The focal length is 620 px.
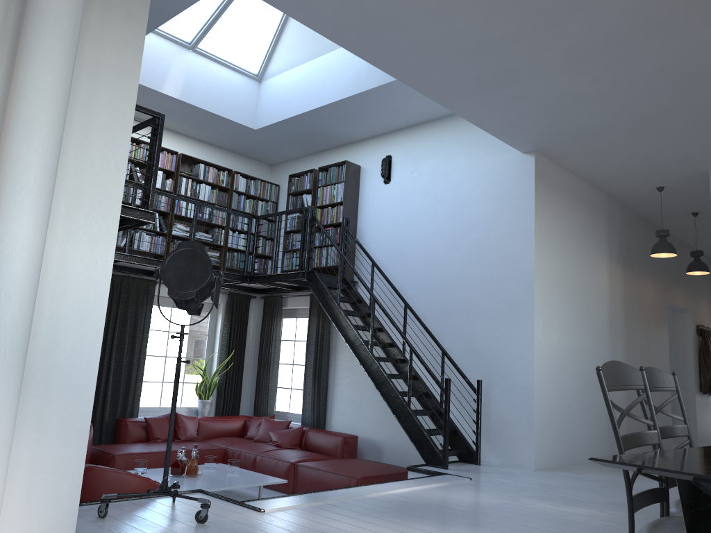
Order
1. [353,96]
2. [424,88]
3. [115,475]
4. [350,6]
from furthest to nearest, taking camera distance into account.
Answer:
[353,96]
[424,88]
[350,6]
[115,475]

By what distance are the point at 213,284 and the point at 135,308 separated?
4.61 metres

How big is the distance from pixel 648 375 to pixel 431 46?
9.89ft

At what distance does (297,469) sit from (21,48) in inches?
208

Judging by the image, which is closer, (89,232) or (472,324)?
(89,232)

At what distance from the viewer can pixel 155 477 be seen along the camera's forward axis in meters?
6.00

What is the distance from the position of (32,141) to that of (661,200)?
7.23m

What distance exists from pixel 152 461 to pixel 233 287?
2920 mm

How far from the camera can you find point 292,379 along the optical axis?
349 inches

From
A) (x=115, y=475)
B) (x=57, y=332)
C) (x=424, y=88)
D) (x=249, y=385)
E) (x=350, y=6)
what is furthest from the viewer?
(x=249, y=385)

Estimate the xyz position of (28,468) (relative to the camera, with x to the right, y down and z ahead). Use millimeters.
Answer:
(-1469, 1019, 2761)

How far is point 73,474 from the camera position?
2902 mm

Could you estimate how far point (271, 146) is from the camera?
910 centimetres

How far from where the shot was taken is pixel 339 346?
8161mm

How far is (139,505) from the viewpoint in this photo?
3.65 m

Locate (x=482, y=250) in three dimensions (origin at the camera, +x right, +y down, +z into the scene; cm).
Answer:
(143, 10, 692)

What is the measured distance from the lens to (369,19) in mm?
4382

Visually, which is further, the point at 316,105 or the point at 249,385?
the point at 249,385

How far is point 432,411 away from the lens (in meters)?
6.46

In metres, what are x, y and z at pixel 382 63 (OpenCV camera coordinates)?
(0.22, -1.45, 5.00)

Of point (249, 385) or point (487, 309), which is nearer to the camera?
point (487, 309)

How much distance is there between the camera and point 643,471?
141cm

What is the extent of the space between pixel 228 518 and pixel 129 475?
824mm
